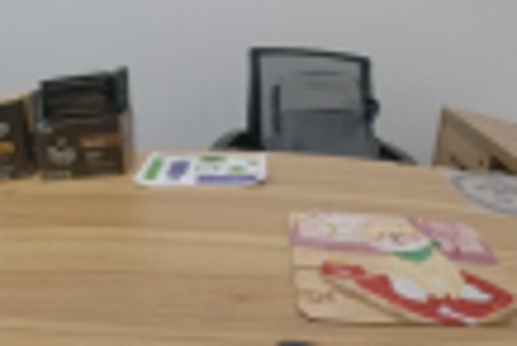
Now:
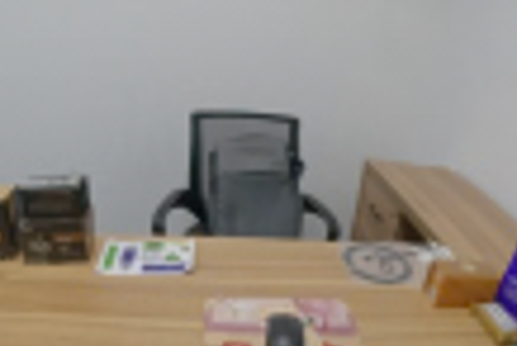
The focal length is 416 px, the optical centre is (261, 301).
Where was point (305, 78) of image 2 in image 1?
[371, 24]
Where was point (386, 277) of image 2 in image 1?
[507, 208]
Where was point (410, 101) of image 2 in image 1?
[481, 56]
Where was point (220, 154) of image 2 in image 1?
[284, 89]
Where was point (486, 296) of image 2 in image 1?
out of view
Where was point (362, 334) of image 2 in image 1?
[505, 265]
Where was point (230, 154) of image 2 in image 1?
[295, 89]
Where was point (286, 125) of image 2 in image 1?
[357, 64]
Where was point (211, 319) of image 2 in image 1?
[299, 235]
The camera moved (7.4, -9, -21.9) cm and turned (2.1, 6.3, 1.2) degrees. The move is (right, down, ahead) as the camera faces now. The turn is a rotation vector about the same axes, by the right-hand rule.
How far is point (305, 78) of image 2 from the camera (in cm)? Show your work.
In image 1: (371, 24)
Lens distortion: too large to triangulate
Depth ≈ 172.5 cm
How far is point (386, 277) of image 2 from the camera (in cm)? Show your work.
In image 1: (507, 208)
Lens distortion: too large to triangulate
Depth ≈ 86.2 cm
